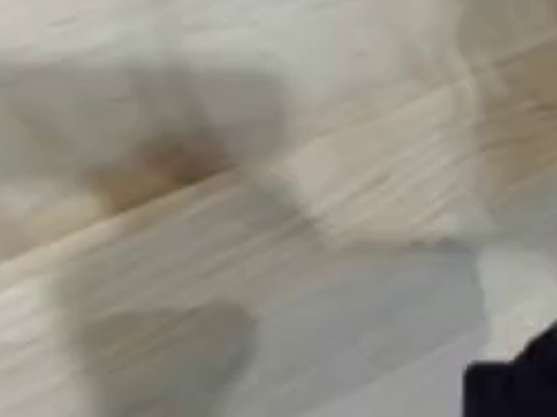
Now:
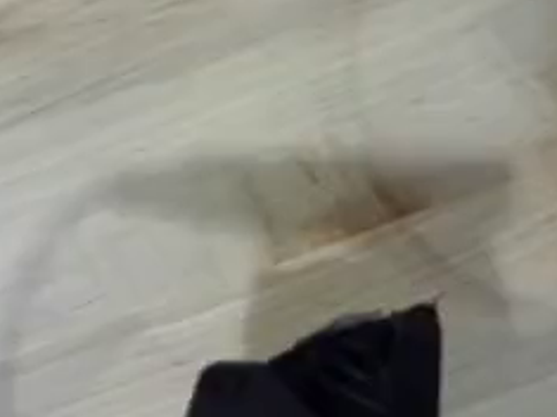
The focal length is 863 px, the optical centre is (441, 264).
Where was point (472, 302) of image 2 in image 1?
[286, 291]
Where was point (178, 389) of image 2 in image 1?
out of view
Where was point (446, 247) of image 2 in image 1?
[247, 223]
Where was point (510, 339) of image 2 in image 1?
[336, 335]
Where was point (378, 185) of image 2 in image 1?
[148, 145]
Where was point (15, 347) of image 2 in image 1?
out of view
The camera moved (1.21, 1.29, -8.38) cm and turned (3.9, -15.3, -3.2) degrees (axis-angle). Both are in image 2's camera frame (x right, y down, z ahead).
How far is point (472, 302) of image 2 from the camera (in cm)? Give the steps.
In image 1: (286, 291)
Lens distortion: small
Without the rotation = (286, 291) rotated by (-3.9, 15.3, 3.2) degrees = (515, 347)
Disparity in y = 347 - 302 = 45 px
Pixels from centre = 347 - 264 = 83 px
Depth = (focal length × move down - pixels from centre × move ahead) / disparity = (863 × 1.29 - 83 × (-8.38)) / 45 = (1113.27 - (-695.54)) / 45 = 1808.81 / 45 = 40.2 cm
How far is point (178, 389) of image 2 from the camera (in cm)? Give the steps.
In image 1: out of view, so can't triangulate
Depth ≈ 37.3 cm
